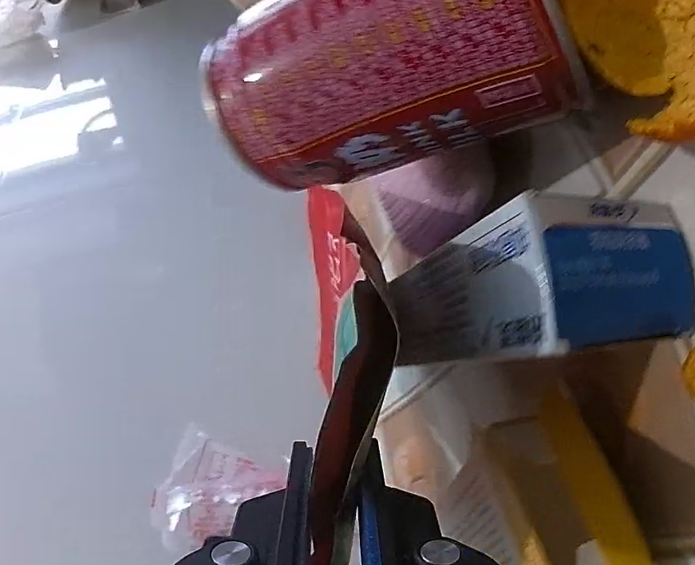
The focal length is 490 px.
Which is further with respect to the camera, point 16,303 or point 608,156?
point 16,303

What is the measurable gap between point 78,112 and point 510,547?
733 millimetres

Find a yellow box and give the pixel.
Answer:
(560, 494)

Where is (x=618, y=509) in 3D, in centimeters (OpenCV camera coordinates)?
(7.8, 6.2, 11.3)

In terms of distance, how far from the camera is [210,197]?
1.837 ft

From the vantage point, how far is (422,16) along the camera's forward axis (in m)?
0.10

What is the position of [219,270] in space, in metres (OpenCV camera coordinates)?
(-0.136, -0.014, 0.513)

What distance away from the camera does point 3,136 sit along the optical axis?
57.5 centimetres

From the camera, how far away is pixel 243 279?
511mm

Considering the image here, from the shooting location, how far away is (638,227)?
10.6cm

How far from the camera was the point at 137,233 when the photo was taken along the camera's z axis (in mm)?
522

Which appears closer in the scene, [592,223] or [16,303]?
[592,223]

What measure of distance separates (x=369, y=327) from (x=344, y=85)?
6.3 centimetres

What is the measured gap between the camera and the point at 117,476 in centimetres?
39.3

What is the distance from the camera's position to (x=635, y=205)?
0.11m

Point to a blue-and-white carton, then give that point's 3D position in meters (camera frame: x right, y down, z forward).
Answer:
(568, 286), at (0.048, 0.000, 0.099)

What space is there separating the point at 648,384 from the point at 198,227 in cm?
49.6

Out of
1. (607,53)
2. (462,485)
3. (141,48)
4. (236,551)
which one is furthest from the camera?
(141,48)
